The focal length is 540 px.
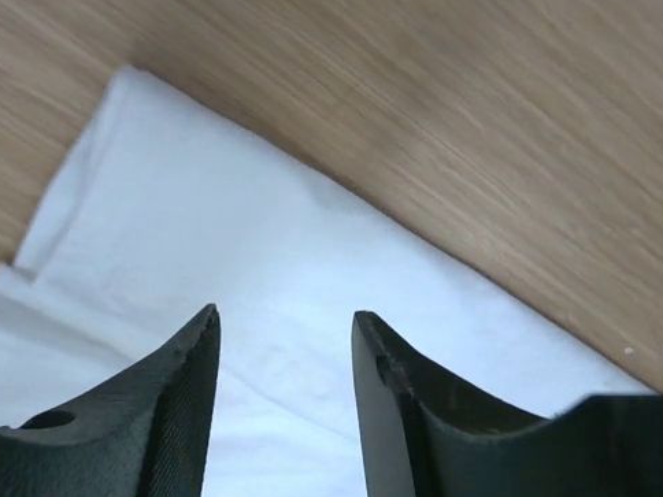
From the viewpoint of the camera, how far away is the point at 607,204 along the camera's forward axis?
0.762 feet

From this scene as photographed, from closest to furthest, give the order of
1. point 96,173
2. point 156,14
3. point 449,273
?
point 156,14
point 96,173
point 449,273

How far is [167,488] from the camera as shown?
0.262 ft

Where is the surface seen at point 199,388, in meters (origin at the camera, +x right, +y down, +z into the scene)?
(-0.027, 0.028, 0.107)

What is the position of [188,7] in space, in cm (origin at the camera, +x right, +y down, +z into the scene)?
(-5.3, -9.0, 19.7)

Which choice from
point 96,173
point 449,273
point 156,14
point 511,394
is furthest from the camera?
point 511,394

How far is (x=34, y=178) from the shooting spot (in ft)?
0.730

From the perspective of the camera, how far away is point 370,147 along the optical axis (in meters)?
0.220

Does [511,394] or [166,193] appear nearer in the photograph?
[166,193]

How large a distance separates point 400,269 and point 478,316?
4.5 cm

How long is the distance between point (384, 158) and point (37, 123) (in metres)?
0.143

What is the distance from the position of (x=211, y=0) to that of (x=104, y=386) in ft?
0.520

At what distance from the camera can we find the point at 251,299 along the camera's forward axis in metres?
0.248

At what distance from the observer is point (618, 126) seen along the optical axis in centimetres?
21.9

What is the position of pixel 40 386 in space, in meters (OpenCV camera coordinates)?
(-0.150, 0.071, 0.266)

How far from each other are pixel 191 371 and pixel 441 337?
0.581ft

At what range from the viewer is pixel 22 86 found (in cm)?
20.7

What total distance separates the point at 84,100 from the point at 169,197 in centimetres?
5.1

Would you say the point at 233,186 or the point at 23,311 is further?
the point at 23,311

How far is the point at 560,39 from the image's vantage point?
0.205 meters

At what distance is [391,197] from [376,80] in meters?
0.049

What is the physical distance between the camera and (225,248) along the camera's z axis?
237 millimetres
